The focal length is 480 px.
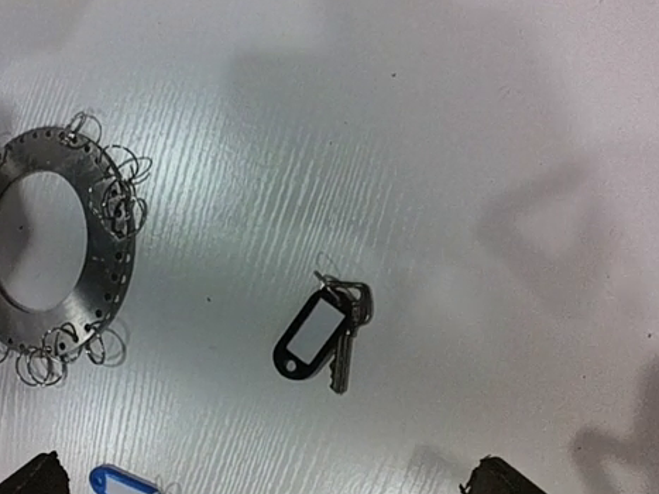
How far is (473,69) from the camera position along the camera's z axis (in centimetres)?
21.5

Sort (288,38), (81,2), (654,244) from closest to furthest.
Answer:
(654,244) < (288,38) < (81,2)

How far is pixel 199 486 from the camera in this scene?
0.739 ft

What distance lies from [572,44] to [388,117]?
0.342 feet

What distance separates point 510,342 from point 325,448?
99 mm

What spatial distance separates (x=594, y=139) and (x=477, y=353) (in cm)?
11.5

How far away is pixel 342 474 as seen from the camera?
21.5 cm

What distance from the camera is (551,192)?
0.21 metres

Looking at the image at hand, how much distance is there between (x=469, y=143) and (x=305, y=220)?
8.4cm

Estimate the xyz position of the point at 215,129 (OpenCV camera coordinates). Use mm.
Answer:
(-57, -59, 232)

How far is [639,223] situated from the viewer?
0.20 metres

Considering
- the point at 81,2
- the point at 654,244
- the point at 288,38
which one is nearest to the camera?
the point at 654,244

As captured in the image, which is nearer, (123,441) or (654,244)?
(654,244)

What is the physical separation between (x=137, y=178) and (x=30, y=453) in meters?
0.19

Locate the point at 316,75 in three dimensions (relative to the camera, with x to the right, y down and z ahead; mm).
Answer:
(-5, -84, 226)

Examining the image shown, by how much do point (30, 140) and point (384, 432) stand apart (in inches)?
10.27

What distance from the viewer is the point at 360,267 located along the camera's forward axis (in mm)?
219

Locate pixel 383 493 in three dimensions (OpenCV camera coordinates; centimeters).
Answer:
(2.8, 11.8, 21.2)

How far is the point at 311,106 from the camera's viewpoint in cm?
22.6

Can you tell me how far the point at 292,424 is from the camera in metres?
0.22

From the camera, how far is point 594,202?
204 mm

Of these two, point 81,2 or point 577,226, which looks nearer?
point 577,226

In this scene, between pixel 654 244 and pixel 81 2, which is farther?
pixel 81 2
